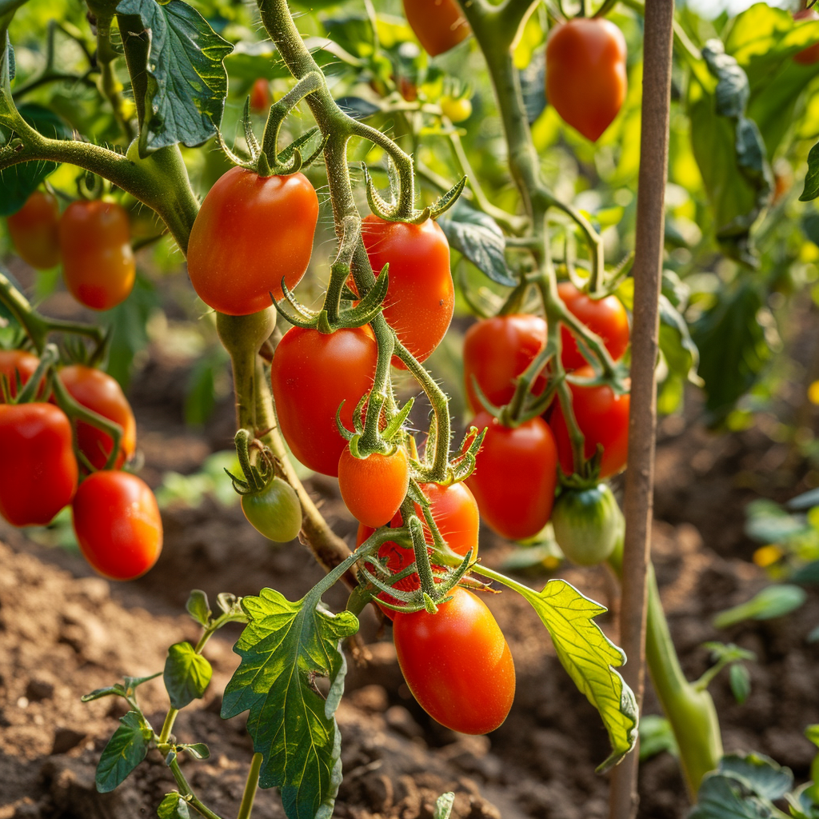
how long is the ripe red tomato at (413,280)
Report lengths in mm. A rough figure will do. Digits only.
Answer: 49
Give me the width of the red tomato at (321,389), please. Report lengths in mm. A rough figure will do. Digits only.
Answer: 33
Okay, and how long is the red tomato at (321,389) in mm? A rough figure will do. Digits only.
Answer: 49
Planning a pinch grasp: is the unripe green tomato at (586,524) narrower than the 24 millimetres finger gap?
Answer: no
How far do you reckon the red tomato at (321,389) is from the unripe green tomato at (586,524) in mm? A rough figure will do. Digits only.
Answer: 216
